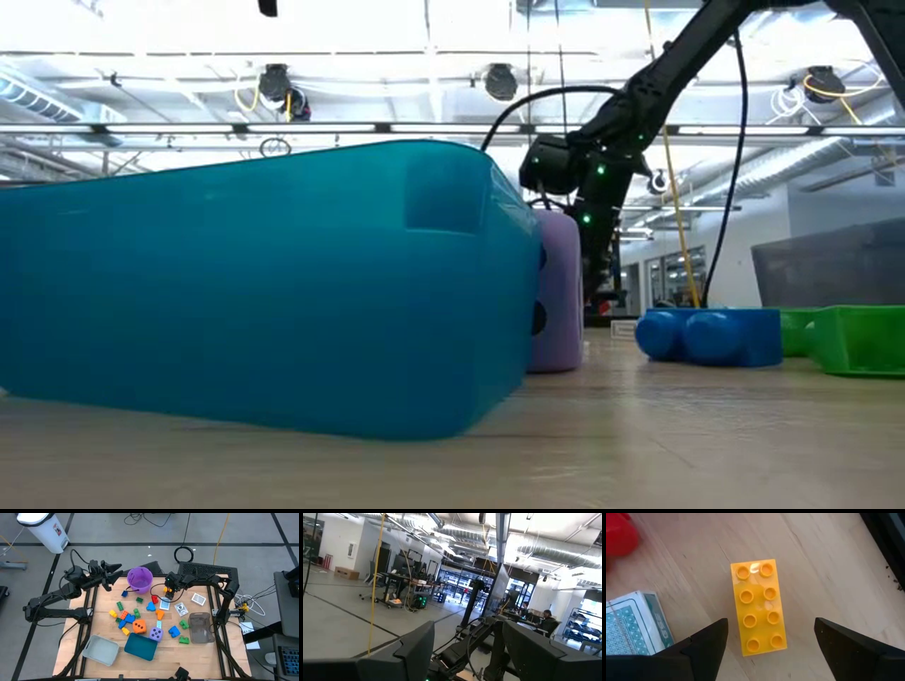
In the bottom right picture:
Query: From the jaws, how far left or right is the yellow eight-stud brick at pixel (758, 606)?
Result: 0.9 centimetres left.
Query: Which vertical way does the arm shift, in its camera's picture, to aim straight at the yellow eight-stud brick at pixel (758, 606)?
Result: Up.
